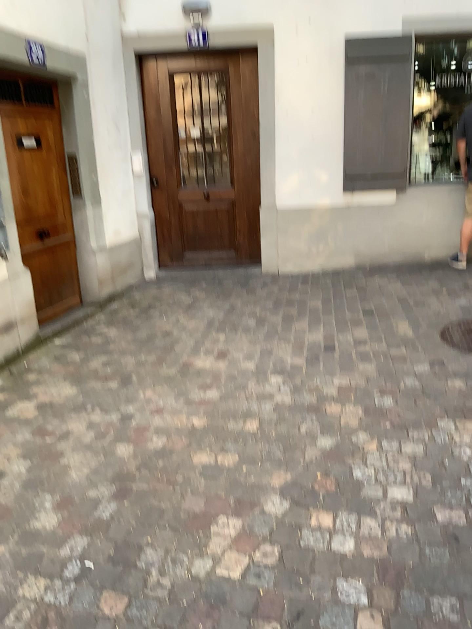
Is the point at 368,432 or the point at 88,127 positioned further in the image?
the point at 88,127

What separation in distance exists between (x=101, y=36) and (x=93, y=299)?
7.61 ft

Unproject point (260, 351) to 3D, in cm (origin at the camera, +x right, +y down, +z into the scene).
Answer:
(16, 26, 351)

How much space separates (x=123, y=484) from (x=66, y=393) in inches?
41.2

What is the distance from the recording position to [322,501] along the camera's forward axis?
2.08 m

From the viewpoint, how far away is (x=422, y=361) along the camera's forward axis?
314 cm

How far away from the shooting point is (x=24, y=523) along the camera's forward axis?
2066 mm

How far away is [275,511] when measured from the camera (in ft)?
6.72

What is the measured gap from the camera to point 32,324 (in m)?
3.88

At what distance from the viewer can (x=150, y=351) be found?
12.0 feet

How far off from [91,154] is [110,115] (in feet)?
2.07

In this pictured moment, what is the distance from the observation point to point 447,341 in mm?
3342

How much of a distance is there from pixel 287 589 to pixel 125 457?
103cm

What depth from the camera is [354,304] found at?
4.21 m

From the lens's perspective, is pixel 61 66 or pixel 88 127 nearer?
pixel 61 66

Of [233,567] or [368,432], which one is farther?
[368,432]

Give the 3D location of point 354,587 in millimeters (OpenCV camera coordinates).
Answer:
(377, 885, 1694)

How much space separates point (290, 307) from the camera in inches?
169

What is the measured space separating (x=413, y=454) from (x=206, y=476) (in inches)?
36.0

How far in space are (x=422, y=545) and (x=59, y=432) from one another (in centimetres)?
179

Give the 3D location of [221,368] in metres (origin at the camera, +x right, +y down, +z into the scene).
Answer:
(-0.10, 0.35, 3.31)

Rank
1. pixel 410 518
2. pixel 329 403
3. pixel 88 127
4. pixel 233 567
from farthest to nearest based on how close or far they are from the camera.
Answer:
pixel 88 127 → pixel 329 403 → pixel 410 518 → pixel 233 567

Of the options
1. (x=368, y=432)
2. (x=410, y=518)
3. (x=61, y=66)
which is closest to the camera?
(x=410, y=518)
